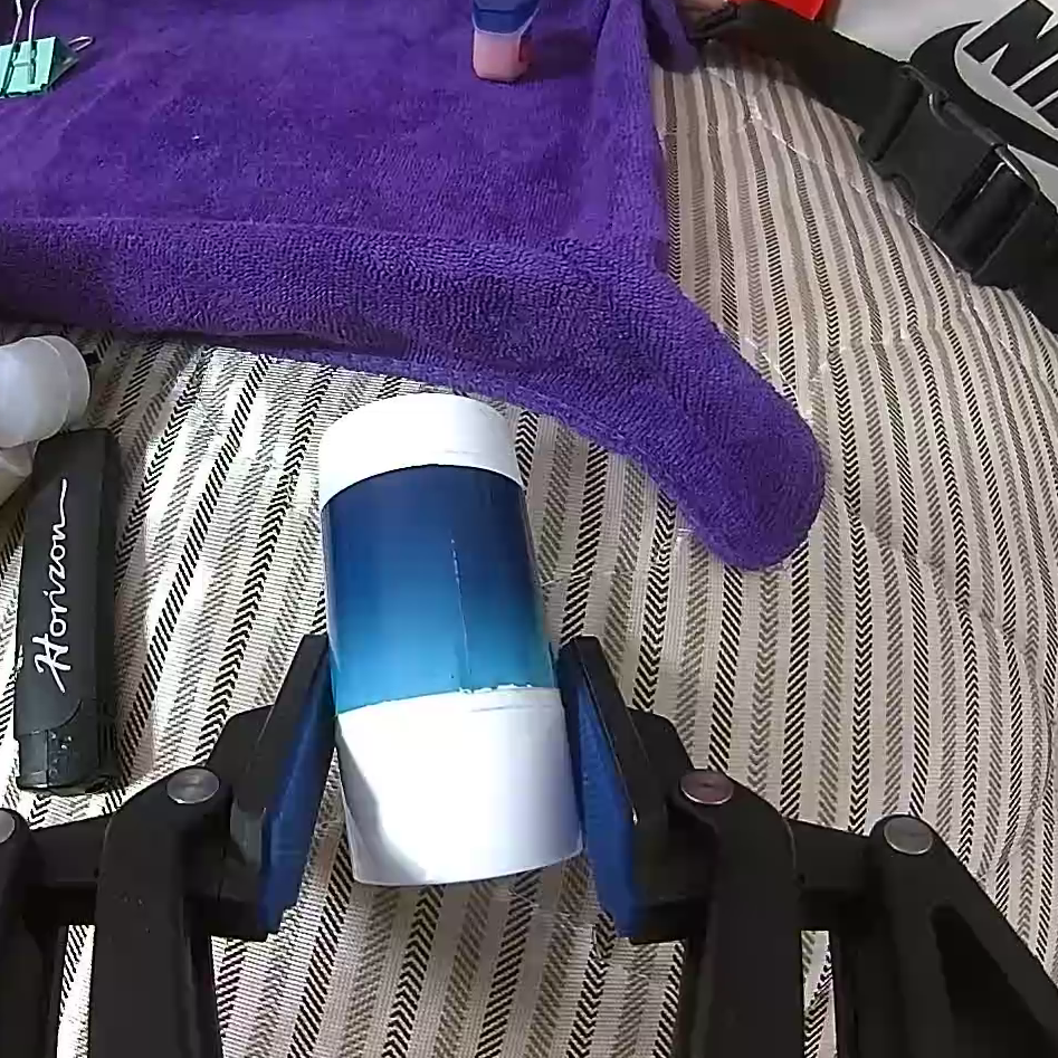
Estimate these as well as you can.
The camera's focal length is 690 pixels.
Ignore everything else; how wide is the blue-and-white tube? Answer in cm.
3
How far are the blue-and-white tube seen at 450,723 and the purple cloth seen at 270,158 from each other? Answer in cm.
18
